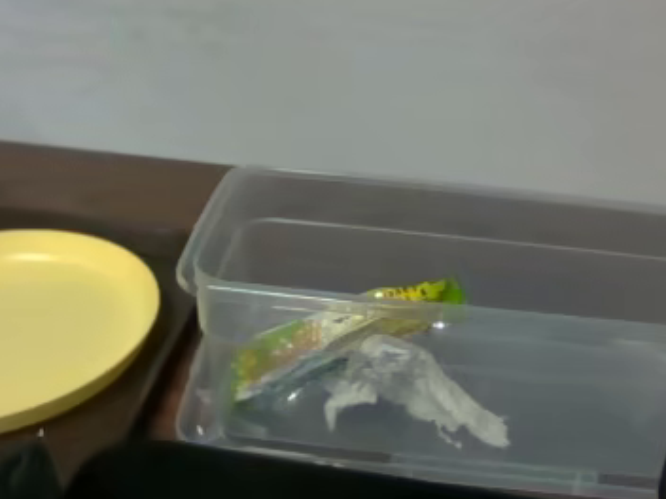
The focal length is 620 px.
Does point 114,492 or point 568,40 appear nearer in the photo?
point 114,492

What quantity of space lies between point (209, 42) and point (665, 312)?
43.4 centimetres

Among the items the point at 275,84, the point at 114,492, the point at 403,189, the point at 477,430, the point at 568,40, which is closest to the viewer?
the point at 114,492

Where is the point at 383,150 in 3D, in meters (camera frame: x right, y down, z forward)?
(0.049, -0.096, 0.595)

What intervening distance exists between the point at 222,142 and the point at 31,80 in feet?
0.626

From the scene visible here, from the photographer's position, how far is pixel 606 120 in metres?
0.558

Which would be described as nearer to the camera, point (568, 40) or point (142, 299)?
point (142, 299)

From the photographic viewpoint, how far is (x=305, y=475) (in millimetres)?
249

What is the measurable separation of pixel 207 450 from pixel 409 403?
0.101 metres

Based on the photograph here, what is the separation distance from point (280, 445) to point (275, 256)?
0.388 feet

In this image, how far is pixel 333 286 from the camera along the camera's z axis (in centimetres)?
38.8

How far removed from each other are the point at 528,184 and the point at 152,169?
14.37 inches

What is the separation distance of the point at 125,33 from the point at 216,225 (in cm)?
34.8

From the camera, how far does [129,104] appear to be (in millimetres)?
600

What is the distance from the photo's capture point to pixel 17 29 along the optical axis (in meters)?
0.575

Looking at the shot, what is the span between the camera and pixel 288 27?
0.548 meters

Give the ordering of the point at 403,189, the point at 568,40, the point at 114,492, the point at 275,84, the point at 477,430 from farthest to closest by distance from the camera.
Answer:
the point at 275,84 → the point at 568,40 → the point at 403,189 → the point at 477,430 → the point at 114,492

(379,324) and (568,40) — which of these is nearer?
(379,324)

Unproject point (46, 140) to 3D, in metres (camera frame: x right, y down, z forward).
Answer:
(-0.289, -0.110, 0.627)

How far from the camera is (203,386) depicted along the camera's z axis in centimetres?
33.6

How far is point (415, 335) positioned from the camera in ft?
0.905

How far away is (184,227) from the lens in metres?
0.500

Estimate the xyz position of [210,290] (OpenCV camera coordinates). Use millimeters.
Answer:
(-51, 17, 258)
